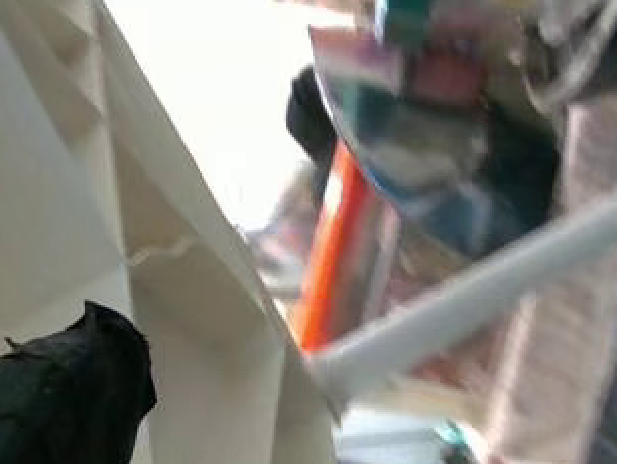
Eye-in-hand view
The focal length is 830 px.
Q: depth of the spot at (95, 460)
Answer in a sentence.
A: The spot at (95, 460) is at a depth of 0.085 m.
Q: In terms of depth, which comes first from the camera: the spot at (142, 384) or the spot at (13, 406)? Answer in a sentence.
A: Of the spot at (13, 406) and the spot at (142, 384), the one nearer the lens is the spot at (13, 406).
Q: How far off is the spot at (39, 350) from whoever took this picture? Answer in a sentence.
A: The spot at (39, 350) is at a depth of 0.084 m.
Q: What's the distance between the spot at (13, 406) and the spot at (142, 384)? Answer in a sentence.
A: Measured point to point, the spot at (13, 406) and the spot at (142, 384) are 0.032 m apart.
Q: Please give distance of the spot at (5, 404) from the spot at (95, 460). Answer in a sentence.
A: Measured point to point, the spot at (5, 404) and the spot at (95, 460) are 0.015 m apart.
Q: what is distance of the spot at (5, 404) to the camera
Answer in a sentence.
A: The range from the camera to the spot at (5, 404) is 0.073 m.
